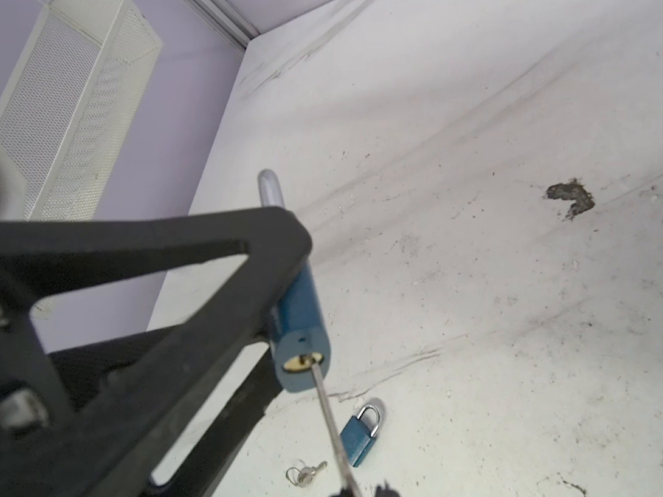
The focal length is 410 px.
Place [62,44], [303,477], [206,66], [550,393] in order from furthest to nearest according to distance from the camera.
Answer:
[206,66], [62,44], [303,477], [550,393]

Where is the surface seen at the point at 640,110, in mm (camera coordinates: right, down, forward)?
(196, -81, 252)

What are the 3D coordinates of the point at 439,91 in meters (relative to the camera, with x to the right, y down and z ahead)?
(0.099, -0.131, 0.374)

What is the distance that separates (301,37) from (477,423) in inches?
20.41

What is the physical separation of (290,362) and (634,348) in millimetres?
204

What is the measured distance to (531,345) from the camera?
244 mm

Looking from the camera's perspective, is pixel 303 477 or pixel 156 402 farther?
pixel 303 477

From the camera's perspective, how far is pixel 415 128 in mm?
378

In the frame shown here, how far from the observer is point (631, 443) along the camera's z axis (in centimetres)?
19.4

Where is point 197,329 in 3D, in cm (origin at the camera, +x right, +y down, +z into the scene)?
(-2.6, 1.5, 8.1)

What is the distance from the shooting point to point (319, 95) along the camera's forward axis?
0.503 m

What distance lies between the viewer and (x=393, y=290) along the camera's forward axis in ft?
1.082

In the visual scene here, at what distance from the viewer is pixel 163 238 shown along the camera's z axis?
95mm

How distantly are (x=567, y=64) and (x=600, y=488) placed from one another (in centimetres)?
26.5

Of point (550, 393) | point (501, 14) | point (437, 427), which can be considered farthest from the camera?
point (501, 14)

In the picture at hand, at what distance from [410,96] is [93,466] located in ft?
1.282

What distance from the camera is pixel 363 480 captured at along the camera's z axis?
28.6cm

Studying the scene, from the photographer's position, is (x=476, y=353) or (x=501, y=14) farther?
(x=501, y=14)

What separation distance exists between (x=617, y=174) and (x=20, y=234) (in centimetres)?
29.2

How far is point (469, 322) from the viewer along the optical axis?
0.276m

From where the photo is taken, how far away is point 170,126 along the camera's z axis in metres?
0.653

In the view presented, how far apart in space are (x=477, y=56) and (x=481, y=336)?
232 millimetres
